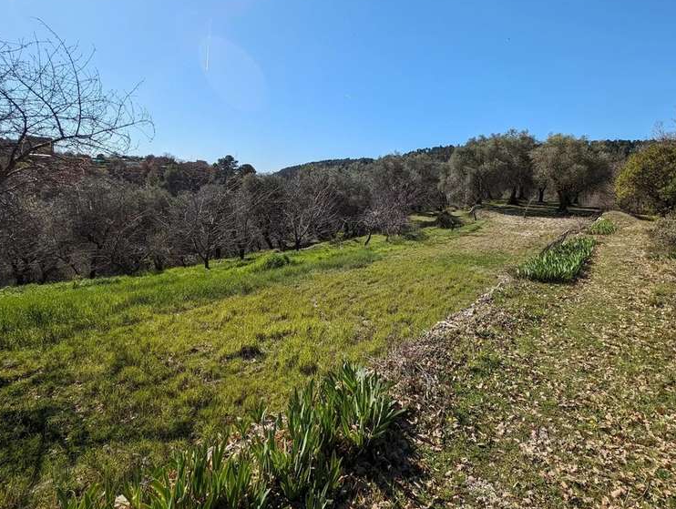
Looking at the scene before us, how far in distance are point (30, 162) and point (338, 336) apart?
654cm

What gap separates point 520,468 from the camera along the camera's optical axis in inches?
167

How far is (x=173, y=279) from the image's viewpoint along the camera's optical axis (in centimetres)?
1375

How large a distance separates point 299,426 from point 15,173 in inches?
219

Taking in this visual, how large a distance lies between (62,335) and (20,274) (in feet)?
67.6

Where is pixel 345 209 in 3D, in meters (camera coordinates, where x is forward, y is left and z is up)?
(37.75, -1.12, 5.37)

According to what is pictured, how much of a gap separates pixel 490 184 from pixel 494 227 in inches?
617

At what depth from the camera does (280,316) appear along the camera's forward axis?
32.7 ft

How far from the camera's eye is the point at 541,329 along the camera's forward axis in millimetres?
7850

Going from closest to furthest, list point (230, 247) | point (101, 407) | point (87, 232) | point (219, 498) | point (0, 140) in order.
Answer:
point (219, 498) → point (0, 140) → point (101, 407) → point (87, 232) → point (230, 247)

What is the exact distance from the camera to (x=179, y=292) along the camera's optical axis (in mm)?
11576

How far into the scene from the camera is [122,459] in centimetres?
467

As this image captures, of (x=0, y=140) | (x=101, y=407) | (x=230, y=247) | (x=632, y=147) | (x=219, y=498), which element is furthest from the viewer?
(x=632, y=147)

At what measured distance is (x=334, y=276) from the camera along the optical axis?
14545 mm

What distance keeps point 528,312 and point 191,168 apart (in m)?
8.52

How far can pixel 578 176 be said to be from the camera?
1330 inches

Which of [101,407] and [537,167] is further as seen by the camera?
[537,167]

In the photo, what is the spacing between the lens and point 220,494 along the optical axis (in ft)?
10.9

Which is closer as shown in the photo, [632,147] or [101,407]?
[101,407]

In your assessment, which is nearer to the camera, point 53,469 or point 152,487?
point 152,487

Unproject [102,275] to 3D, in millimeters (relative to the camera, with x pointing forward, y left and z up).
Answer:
(26360, 17045, -1218)

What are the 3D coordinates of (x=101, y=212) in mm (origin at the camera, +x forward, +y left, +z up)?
(20794, 13776, 2705)

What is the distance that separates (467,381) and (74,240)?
84.0ft
